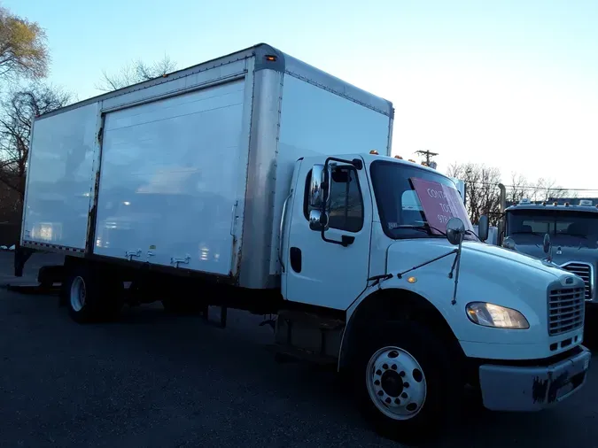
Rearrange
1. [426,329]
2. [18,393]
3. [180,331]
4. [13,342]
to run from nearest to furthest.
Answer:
1. [426,329]
2. [18,393]
3. [13,342]
4. [180,331]

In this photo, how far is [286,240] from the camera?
5.23 metres

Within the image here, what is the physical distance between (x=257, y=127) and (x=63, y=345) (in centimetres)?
428

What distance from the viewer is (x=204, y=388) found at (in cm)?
540

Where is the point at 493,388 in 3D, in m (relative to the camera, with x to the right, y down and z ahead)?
(1.42, 1.21, 3.62)

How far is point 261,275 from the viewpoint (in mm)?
5215

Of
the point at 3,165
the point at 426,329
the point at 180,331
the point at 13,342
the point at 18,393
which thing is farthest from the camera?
the point at 3,165

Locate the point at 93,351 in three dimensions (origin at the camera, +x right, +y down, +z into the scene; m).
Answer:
(-2.79, 1.73, 6.70)

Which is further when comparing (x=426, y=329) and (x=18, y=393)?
(x=18, y=393)

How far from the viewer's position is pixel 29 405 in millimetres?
4664

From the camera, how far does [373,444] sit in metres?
4.07

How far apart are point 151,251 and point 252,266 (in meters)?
2.14

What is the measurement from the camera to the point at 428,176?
5.19m

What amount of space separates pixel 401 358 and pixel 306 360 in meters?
1.13

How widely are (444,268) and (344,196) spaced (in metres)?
1.22

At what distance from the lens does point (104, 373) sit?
5746mm

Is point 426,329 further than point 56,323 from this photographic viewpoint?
No

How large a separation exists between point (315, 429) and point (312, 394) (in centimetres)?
102

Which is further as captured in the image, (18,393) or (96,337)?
(96,337)

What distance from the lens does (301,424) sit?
4.49 metres

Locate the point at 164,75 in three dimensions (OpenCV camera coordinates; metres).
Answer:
(-1.87, -2.06, 6.84)

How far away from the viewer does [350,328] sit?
4.54 m

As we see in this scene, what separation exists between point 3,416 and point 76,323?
4264 millimetres
